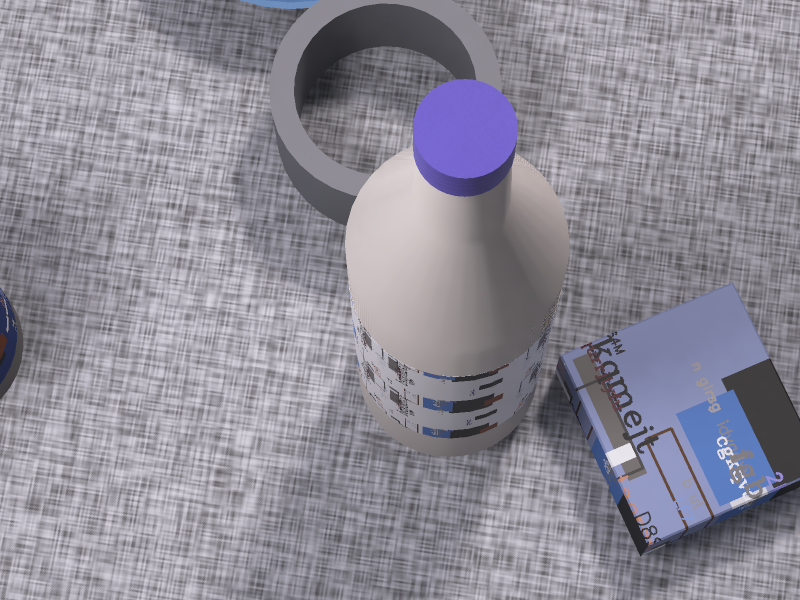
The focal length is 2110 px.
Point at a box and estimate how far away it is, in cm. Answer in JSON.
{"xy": [685, 418], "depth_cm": 85.4}
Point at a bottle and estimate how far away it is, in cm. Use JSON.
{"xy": [455, 276], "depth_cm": 67.1}
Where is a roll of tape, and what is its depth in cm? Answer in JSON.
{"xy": [343, 38], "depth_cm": 90.8}
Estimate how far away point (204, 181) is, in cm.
91.5
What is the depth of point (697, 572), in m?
0.87
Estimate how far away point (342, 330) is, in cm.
89.7
